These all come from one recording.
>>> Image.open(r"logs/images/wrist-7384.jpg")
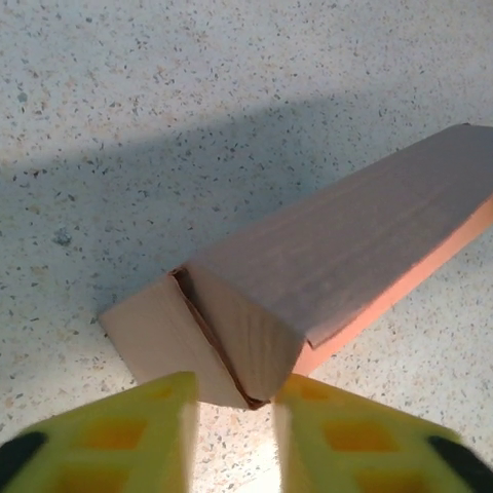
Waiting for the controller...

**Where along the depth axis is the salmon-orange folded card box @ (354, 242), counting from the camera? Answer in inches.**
4

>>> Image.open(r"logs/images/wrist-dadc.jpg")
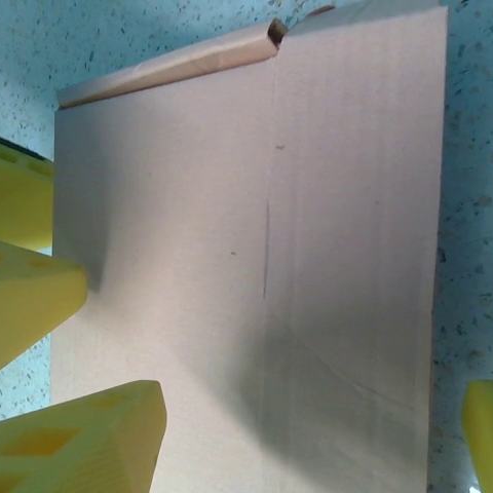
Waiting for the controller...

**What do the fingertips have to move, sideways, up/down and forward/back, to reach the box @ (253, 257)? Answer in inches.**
1 to the left / 1 up / 1 forward

